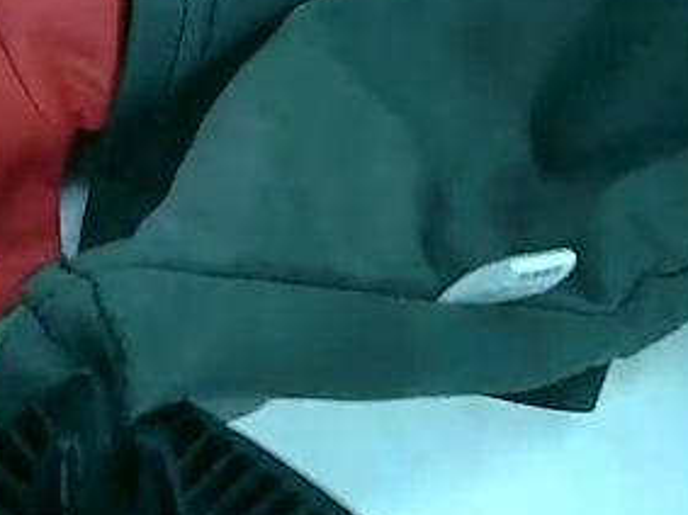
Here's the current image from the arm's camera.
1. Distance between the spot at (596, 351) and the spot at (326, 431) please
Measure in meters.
0.066
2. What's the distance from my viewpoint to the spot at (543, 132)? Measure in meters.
0.235
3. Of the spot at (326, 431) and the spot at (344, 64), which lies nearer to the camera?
spot at (344, 64)
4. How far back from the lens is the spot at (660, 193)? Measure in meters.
0.235
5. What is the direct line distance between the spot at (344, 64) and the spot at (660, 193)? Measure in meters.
0.069
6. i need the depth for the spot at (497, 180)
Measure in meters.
0.231
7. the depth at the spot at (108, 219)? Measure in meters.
0.252
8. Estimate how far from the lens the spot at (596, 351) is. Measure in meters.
0.233
